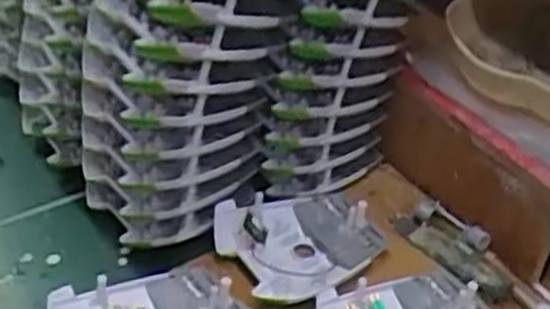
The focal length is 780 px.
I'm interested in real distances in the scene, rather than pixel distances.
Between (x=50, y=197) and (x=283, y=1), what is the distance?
239mm

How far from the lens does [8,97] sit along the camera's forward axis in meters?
0.671

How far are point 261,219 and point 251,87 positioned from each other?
94mm

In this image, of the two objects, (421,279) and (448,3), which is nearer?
(421,279)

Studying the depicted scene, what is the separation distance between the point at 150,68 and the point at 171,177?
7.3 cm

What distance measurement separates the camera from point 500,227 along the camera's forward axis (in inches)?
22.06

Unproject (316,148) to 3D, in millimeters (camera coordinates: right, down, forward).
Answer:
(31, -4, 580)

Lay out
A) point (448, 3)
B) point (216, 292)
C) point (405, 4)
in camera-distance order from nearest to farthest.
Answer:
point (216, 292) < point (405, 4) < point (448, 3)

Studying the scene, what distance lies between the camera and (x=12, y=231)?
1.913 feet

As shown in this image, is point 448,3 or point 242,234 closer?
point 242,234

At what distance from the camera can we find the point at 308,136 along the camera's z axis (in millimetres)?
573

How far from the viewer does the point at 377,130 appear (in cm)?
62.1

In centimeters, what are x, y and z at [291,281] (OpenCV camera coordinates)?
(1.1, 8.4, 51.1)

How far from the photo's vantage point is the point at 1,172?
62.6cm

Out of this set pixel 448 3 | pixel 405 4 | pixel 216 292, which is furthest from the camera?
pixel 448 3

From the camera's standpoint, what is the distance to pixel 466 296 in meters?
0.501

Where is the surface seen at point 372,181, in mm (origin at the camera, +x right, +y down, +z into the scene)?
(80, 22, 636)

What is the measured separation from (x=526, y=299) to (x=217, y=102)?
0.835 feet

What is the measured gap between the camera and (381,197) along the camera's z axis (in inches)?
24.37

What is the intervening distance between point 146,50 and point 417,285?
0.234 m

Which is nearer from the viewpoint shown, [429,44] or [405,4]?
[405,4]

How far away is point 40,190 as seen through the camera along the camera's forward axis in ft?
2.007

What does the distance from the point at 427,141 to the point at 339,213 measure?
0.298ft
